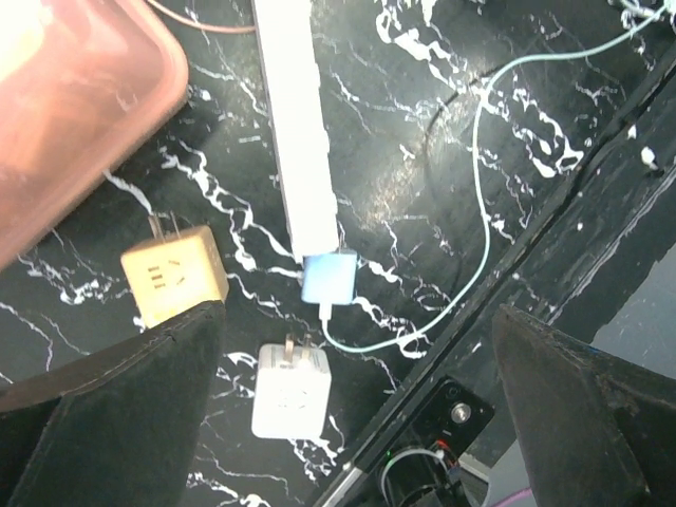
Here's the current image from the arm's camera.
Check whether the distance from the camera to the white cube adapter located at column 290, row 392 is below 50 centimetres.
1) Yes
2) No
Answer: 1) Yes
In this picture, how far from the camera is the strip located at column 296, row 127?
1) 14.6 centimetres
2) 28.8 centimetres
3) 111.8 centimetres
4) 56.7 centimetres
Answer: 2) 28.8 centimetres
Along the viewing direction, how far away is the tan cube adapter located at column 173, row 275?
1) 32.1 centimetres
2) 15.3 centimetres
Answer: 1) 32.1 centimetres
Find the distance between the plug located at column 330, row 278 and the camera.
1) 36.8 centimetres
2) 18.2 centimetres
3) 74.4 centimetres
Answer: 1) 36.8 centimetres
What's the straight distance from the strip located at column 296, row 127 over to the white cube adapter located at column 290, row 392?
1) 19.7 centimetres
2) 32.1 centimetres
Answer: 1) 19.7 centimetres
